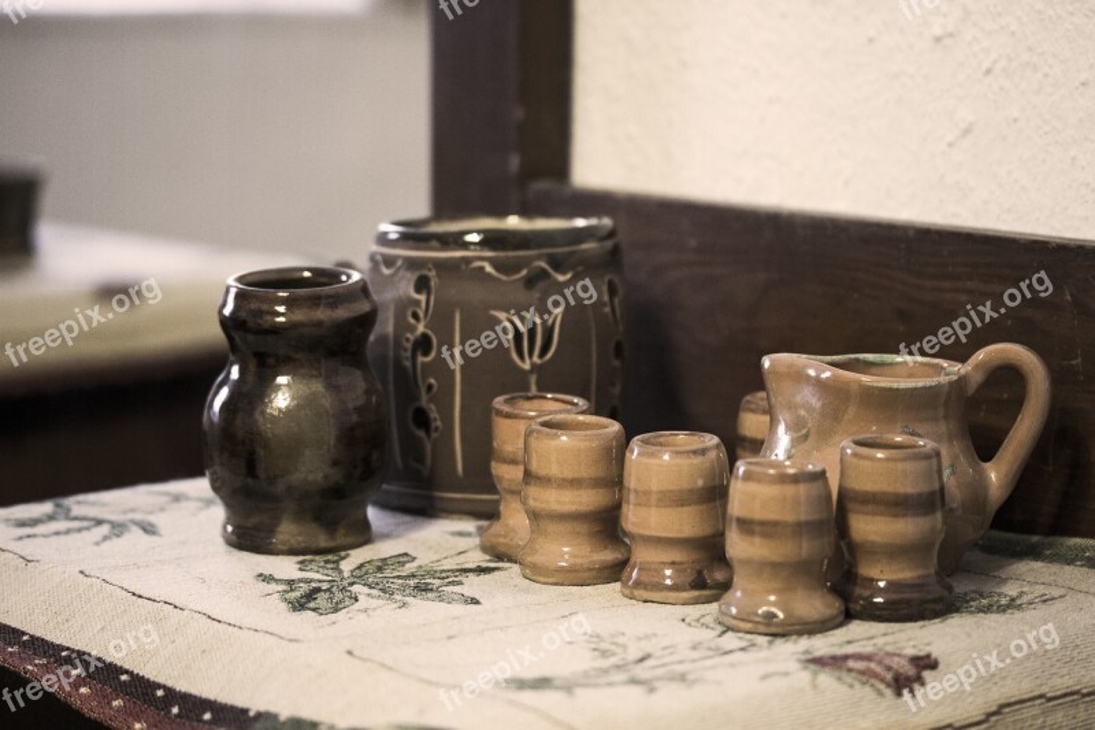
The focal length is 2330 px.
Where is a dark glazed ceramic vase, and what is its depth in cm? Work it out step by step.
Location: (486, 340)
Edge pixels: (382, 501), (565, 219)
Span in the image = sqrt((565 - 382)**2 + (501 - 219)**2) = 336 px
Real span ~ 15.2 cm
Depth = focal length * real span / span in the image = 2330 * 15.2 / 336 = 105.4 cm
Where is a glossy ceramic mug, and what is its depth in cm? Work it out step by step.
Location: (675, 518)
Edge pixels: (675, 603), (676, 432)
Span in the image = sqrt((676 - 675)**2 + (603 - 432)**2) = 171 px
Real span ~ 6.7 cm
Depth = focal length * real span / span in the image = 2330 * 6.7 / 171 = 91.3 cm
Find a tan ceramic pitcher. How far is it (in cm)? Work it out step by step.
Location: (906, 410)
Edge pixels: (767, 388), (1032, 448)
Span in the image = sqrt((1032 - 767)**2 + (448 - 388)**2) = 272 px
Real span ~ 11.0 cm
Depth = focal length * real span / span in the image = 2330 * 11.0 / 272 = 94.2 cm
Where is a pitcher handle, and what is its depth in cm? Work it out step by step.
Location: (1025, 418)
Edge pixels: (994, 512), (1012, 344)
Span in the image = sqrt((1012 - 994)**2 + (512 - 344)**2) = 169 px
Real span ~ 6.9 cm
Depth = focal length * real span / span in the image = 2330 * 6.9 / 169 = 95.1 cm
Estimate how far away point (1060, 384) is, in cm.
99.2
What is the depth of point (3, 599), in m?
0.96
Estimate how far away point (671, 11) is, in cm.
118.0
